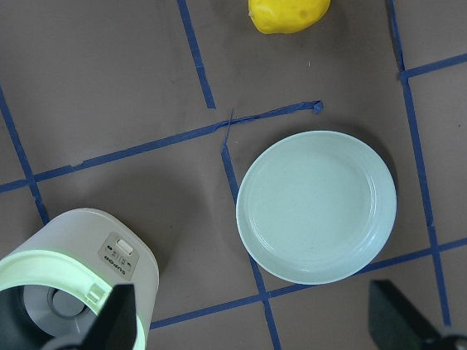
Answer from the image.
> Are my finger tips less than 7 inches off from the button located at [124, 246]? Write 1 for yes and 0 for no.
0
